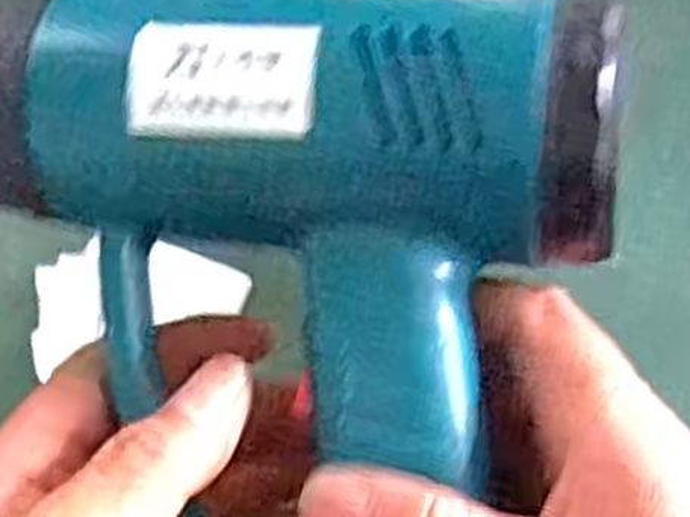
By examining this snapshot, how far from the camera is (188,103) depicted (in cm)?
27.8

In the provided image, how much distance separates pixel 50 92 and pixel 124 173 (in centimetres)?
2.7

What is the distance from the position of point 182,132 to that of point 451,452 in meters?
0.10

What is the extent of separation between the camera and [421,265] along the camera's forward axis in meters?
0.29

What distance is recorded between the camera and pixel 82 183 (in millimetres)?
302

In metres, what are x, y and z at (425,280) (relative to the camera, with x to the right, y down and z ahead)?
(0.021, 0.006, 0.287)

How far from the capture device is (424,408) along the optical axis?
280 mm

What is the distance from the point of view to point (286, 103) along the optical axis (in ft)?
0.90

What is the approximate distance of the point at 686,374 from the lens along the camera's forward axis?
73.5 cm

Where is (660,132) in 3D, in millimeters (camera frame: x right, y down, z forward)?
(223, -89, 776)

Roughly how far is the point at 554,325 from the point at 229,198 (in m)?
0.09

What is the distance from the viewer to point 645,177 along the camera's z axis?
2.521ft

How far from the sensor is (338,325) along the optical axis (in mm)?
291

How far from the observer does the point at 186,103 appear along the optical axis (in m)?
0.28

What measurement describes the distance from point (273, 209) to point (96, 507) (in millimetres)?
87

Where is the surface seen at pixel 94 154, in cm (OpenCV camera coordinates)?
(-6.5, -2.7, 30.0)
